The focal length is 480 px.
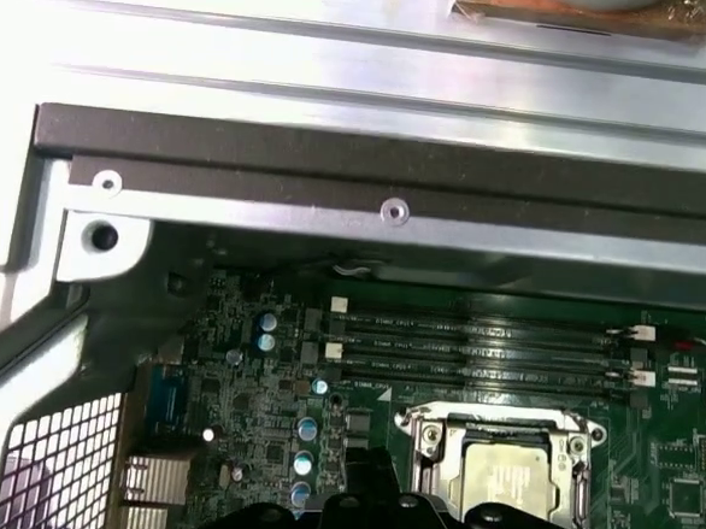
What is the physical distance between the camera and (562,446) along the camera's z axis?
220 mm

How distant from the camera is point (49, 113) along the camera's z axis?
0.080 meters

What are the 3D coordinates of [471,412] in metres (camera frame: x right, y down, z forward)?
(0.055, 0.069, 0.223)

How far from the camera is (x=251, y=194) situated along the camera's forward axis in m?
0.082

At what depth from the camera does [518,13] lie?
27.3cm

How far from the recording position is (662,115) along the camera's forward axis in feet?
0.921

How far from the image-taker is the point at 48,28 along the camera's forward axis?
253mm

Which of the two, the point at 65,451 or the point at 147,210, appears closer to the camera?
the point at 147,210

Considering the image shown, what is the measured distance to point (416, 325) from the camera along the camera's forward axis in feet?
0.748

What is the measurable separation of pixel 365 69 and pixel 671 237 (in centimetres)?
21.6

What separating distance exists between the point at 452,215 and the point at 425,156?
0.037 ft

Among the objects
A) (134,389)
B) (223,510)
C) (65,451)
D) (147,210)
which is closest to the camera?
(147,210)

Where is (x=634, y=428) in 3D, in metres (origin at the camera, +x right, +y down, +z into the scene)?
(0.136, 0.079, 0.231)

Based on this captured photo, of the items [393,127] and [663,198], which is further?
[393,127]

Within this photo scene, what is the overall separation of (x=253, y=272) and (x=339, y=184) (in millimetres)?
151

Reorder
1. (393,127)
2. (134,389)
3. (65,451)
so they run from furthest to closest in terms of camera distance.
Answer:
(393,127) → (134,389) → (65,451)

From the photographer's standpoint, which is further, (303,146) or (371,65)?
(371,65)

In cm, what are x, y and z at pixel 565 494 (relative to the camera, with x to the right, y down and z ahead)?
(9.6, 10.4, 21.6)

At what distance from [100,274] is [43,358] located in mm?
26

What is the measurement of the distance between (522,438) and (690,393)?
9.1 centimetres

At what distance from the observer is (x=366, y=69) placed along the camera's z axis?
0.268 meters

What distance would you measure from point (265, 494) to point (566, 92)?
0.884 ft

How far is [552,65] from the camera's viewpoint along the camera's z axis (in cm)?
27.8
